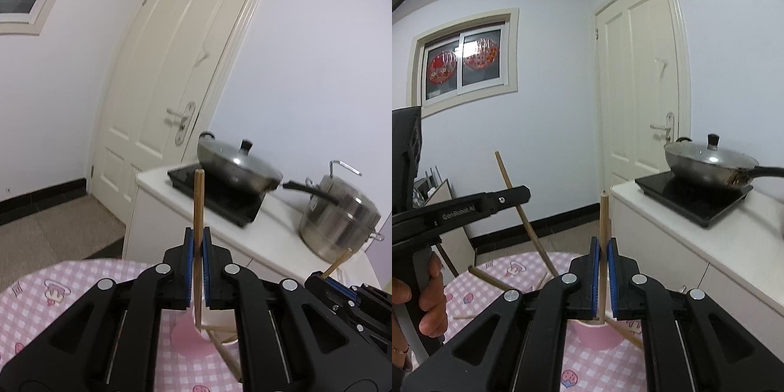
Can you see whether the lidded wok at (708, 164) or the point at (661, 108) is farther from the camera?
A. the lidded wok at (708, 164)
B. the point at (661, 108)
B. the point at (661, 108)
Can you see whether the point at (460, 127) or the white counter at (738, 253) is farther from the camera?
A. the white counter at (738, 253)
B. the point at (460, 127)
B. the point at (460, 127)
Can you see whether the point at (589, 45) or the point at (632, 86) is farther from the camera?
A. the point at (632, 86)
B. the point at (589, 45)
B. the point at (589, 45)
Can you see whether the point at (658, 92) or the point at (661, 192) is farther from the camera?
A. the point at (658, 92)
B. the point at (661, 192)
A. the point at (658, 92)
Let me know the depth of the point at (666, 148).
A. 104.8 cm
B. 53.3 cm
B. 53.3 cm
